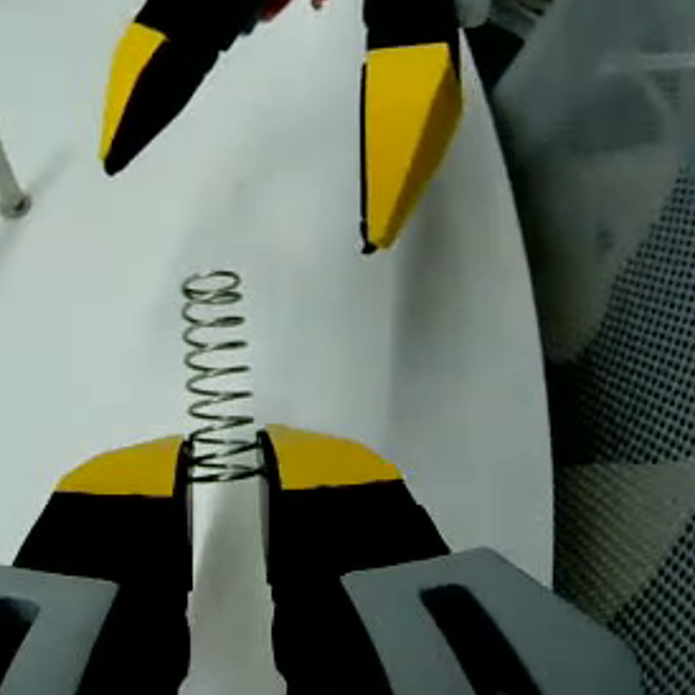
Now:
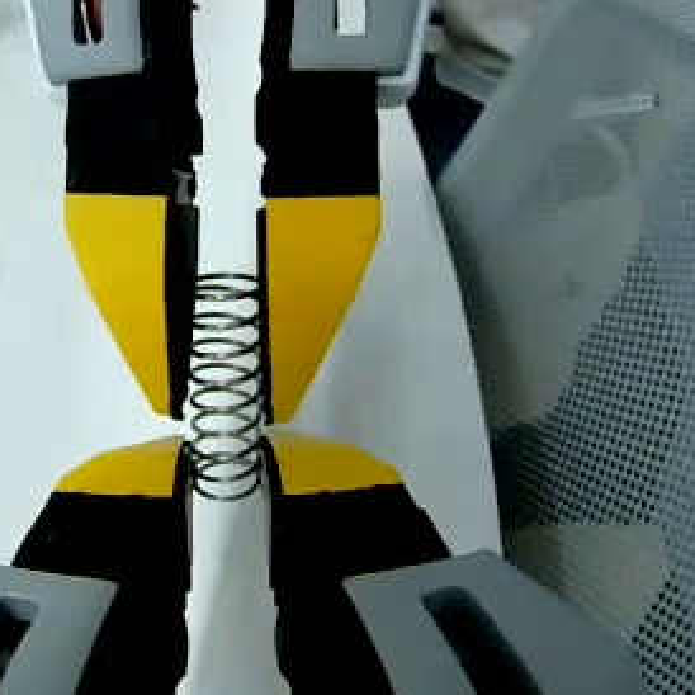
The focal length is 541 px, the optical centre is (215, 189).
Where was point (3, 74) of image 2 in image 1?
out of view
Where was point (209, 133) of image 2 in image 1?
[271, 41]
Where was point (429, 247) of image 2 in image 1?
[482, 153]
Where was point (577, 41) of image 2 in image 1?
out of view
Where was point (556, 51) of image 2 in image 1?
out of view
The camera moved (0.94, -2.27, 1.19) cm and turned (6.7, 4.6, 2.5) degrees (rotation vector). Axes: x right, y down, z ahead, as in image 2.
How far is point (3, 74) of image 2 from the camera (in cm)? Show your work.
Match in image 1: out of view, so can't triangulate
Depth: about 49.4 cm
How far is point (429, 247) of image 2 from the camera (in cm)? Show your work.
Match in image 1: (482, 153)
Lens distortion: too large to triangulate
Depth: about 25.5 cm
